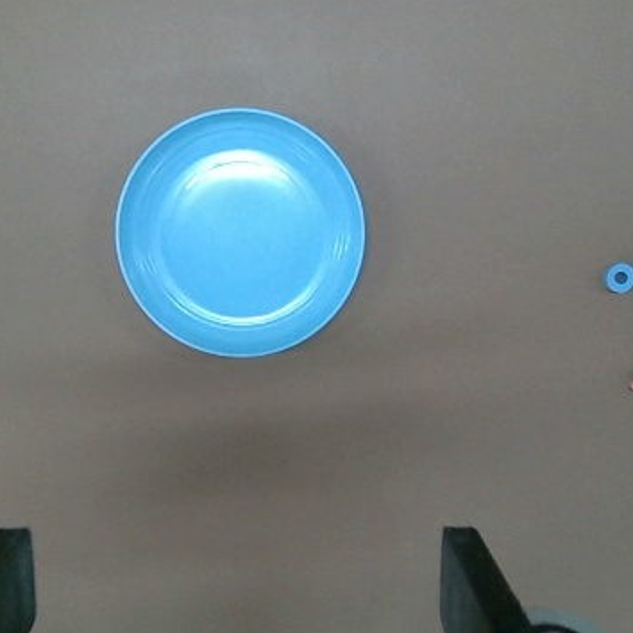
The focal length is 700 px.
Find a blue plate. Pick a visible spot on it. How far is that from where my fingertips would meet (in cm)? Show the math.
Where the fingertips would meet: at (239, 543), depth ~ 16.4 cm
Blue plate: at (238, 224), depth ~ 56.9 cm
Forward = object depth - fingertip depth = 56.9 - 16.4 = 40.5 cm
Right of the fingertips ~ -2.6 cm
Down from the fingertips ~ -10.9 cm
Straight-line distance = sqrt(forward**2 + right**2 + down**2) = sqrt(40.5**2 + (-2.6)**2 + (-10.9)**2) = 42.0 cm
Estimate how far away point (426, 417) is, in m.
0.597
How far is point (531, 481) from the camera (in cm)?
60.6
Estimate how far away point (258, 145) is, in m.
0.558
